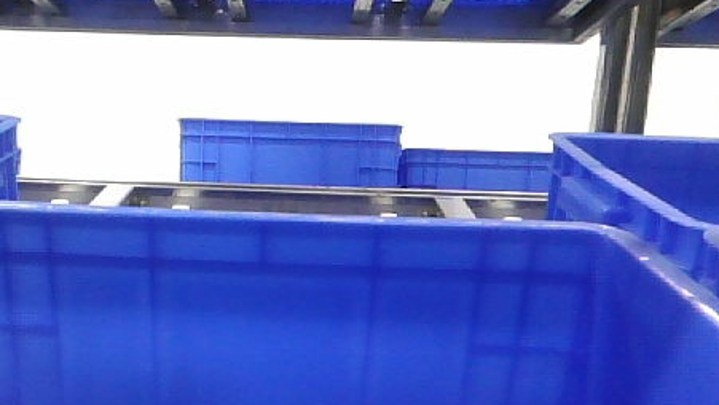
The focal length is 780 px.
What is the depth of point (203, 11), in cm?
209.0
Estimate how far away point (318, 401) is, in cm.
52.1
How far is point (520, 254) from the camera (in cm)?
47.7
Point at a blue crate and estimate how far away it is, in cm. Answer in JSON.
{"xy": [220, 149], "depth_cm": 153.3}
